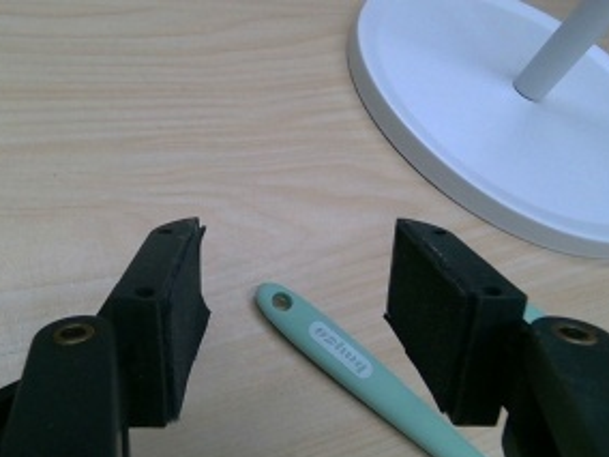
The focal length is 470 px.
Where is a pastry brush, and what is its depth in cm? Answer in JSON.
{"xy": [369, 376], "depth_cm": 14.8}
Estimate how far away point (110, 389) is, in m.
0.061
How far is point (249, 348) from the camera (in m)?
0.149
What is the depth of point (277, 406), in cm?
14.2
